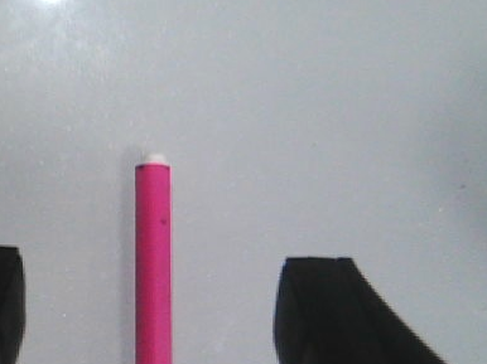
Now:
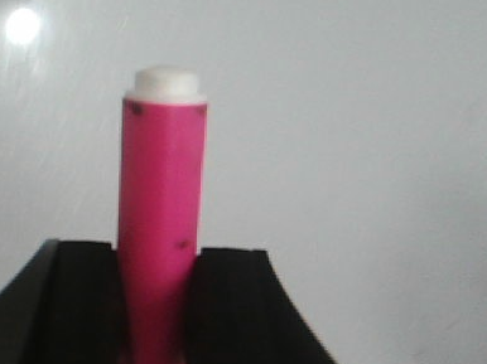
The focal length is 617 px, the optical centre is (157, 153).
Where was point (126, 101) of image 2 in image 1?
moved
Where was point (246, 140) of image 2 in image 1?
[330, 6]
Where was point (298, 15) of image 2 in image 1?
out of view
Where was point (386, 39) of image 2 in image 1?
out of view
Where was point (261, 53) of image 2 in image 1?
out of view
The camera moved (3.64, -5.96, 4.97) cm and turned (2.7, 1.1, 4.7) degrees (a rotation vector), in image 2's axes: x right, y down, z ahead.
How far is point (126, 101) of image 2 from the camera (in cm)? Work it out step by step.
Same point in image 1: it moved, so can't triangulate
Estimated depth: about 10.2 cm
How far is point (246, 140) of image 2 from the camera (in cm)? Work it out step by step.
Same point in image 1: (330, 6)
Lens distortion: small
With the camera's turn undone = (330, 6) rotated by (-2.7, -1.1, -4.7) degrees = (304, 24)
Shift in y = 24 - 140 = -116 px
Pixels from centre = 24 - 153 = -129 px
Depth = (focal length * move down - pixels from centre * move ahead) / shift = (617 * (-5.96) - (-129) * 4.97) / (-116) = (-3677.32 - (-641.13)) / (-116) = -3036.19 / (-116) = 26.2 cm
